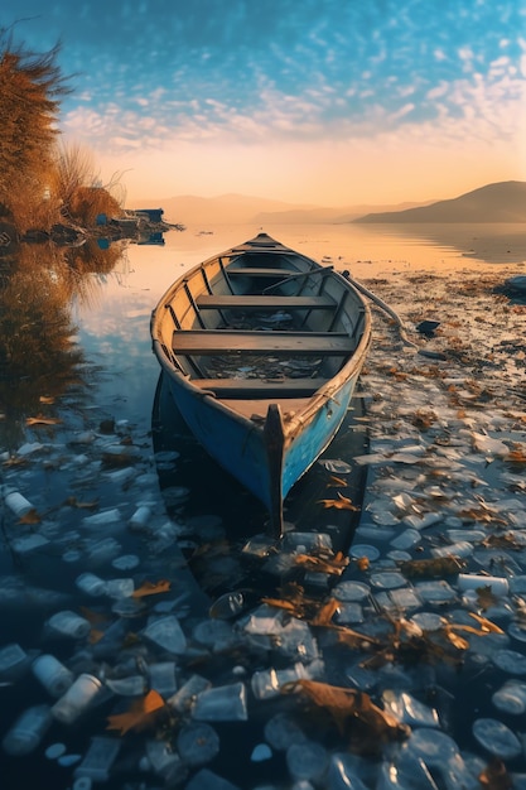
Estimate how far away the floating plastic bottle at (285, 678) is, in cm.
265.8
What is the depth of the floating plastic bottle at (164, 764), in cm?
223.8
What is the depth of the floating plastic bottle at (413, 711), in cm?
248.8
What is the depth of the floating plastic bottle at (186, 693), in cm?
255.5
